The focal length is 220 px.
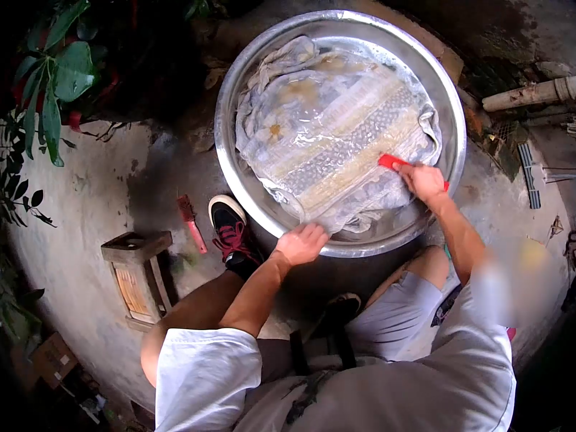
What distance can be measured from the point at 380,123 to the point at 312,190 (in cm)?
26.3

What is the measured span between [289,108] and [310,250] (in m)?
0.358

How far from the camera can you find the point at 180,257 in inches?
29.44

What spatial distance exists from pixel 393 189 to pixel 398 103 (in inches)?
9.76

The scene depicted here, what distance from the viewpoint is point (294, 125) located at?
53.9 centimetres

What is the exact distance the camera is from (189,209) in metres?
0.702

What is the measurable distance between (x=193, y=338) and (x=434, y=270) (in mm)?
582

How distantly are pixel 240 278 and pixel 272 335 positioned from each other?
1.362 ft

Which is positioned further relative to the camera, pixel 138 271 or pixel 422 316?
pixel 138 271

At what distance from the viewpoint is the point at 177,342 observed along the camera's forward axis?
25.4 centimetres

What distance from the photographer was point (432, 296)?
0.473 metres

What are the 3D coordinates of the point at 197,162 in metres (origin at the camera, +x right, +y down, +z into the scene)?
(-0.304, -0.175, 0.676)

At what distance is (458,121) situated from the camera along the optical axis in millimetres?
432

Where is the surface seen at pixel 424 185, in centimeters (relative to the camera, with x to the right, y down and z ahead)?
(30.9, -6.9, 42.9)

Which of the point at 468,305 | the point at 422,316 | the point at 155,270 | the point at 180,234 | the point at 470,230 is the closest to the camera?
the point at 468,305

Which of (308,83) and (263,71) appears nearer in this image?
(263,71)

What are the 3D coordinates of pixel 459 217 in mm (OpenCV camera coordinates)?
(338, 6, 342)

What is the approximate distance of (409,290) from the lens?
1.577ft

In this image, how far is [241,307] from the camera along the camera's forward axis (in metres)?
0.324

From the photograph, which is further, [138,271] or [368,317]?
[138,271]

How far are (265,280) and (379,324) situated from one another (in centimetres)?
30.7

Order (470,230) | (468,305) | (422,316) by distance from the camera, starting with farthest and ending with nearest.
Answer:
1. (422,316)
2. (470,230)
3. (468,305)

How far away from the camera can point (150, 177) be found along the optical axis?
0.690 m
